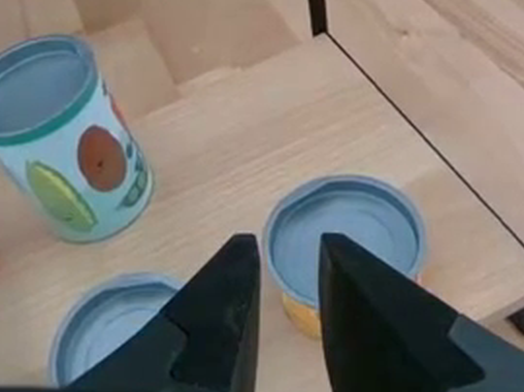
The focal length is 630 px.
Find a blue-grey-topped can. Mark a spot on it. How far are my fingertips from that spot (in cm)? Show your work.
Where the fingertips would meet: pixel (285, 259), depth ~ 11.0 cm
Blue-grey-topped can: pixel (41, 113), depth ~ 27.6 cm
Forward = object depth - fingertip depth = 27.6 - 11.0 = 16.6 cm
Right of the fingertips ~ -9.2 cm
Down from the fingertips ~ -3.5 cm
Total distance = sqrt(forward**2 + right**2 + down**2) = sqrt(16.6**2 + (-9.2)**2 + (-3.5)**2) = 19.3 cm
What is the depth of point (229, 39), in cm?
47.7
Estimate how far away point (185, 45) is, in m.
0.482
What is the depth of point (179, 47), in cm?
48.2
